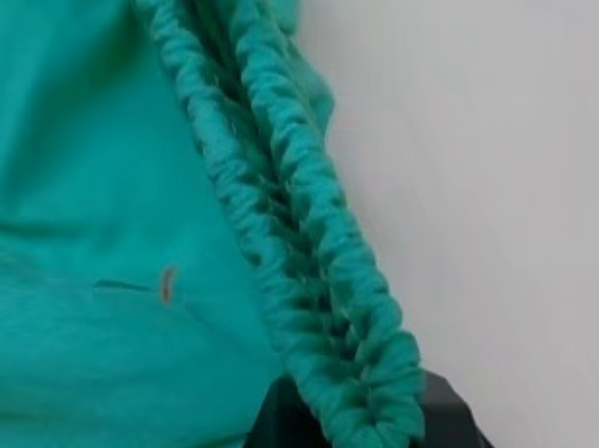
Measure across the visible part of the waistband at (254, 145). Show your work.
Physical size ≈ 1.3 cm
Opposite edges: (206, 167), (316, 119)
Size in pixels = √((316 - 206)² + (167 - 119)²) = 120 px
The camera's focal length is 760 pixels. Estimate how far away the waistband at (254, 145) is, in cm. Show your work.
Depth = focal length · physical size / size in pixels = 760 · 1.3 / 120 = 8.2 cm
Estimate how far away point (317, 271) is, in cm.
7.8
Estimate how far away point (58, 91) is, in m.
0.114
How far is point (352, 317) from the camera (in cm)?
7.5
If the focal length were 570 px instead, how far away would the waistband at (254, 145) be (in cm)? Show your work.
Depth = focal length · physical size / size in pixels = 570 · 1.3 / 120 = 6.2 cm
